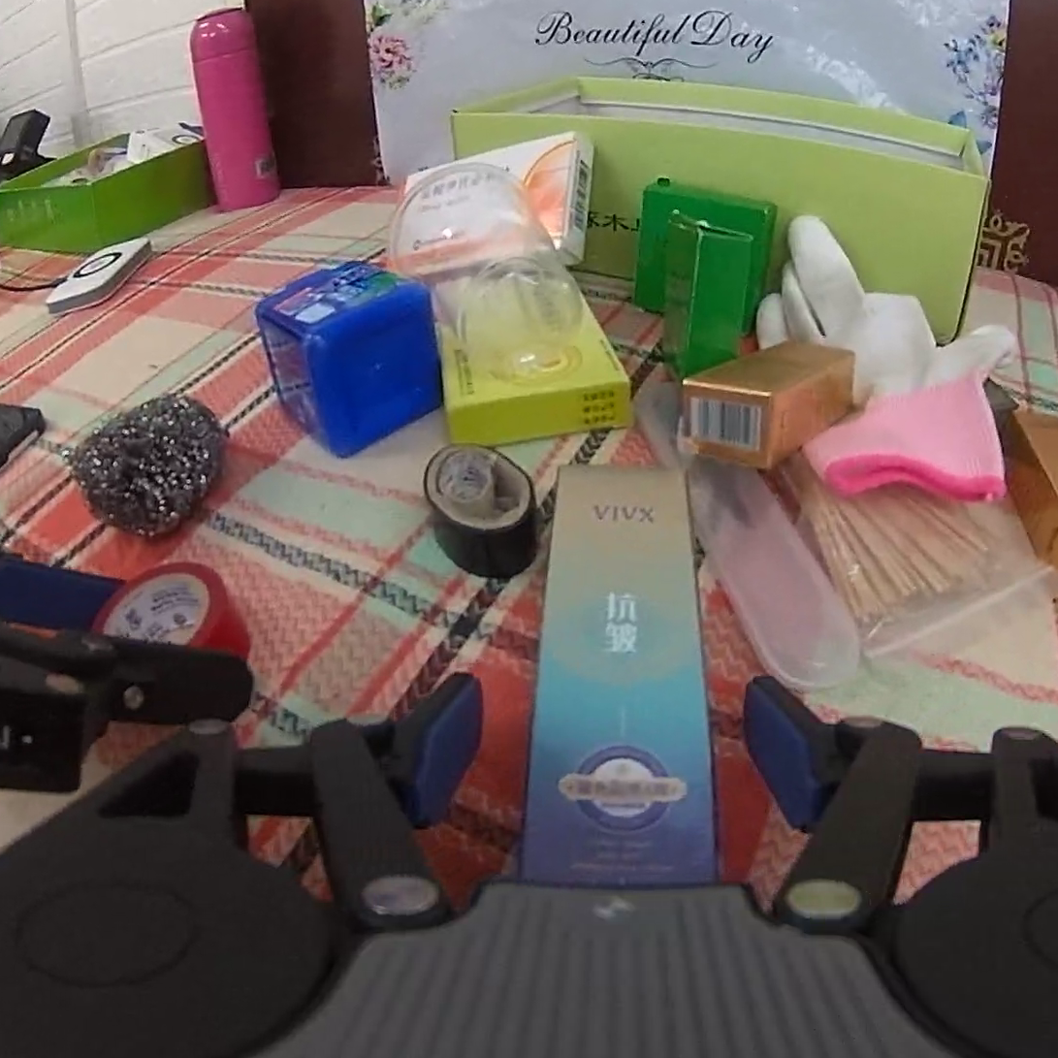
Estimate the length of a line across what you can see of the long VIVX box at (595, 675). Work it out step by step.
True size ≈ 3.3 cm
Endpoints: (537, 675), (704, 675)
Size in pixels = 704 - 537 = 167 px
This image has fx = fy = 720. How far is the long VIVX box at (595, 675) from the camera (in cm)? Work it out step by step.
Depth = focal length × true size / size in pixels = 720 × 3.3 / 167 = 14.2 cm
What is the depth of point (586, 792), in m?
0.121
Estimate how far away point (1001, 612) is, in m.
0.198
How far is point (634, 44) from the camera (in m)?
0.425
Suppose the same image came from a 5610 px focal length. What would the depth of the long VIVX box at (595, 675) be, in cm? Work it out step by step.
Depth = focal length × true size / size in pixels = 5610 × 3.3 / 167 = 110.9 cm
